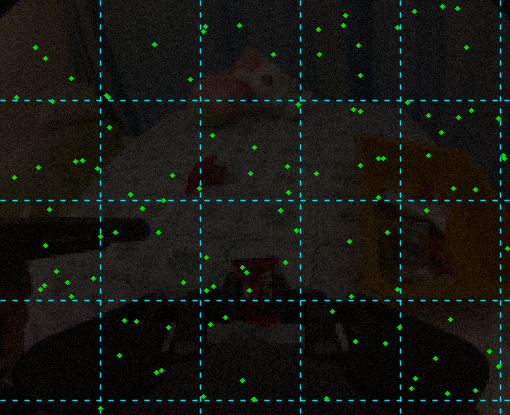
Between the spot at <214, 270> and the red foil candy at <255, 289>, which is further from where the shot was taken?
spot at <214, 270>
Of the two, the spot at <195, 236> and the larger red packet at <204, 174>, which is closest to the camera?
spot at <195, 236>
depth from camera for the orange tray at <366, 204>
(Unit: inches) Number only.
8.5
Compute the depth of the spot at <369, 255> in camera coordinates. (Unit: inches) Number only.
6.9
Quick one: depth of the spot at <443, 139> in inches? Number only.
24.5
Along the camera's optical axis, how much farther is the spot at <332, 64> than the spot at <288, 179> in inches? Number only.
8.8
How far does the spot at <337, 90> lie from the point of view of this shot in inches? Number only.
25.6
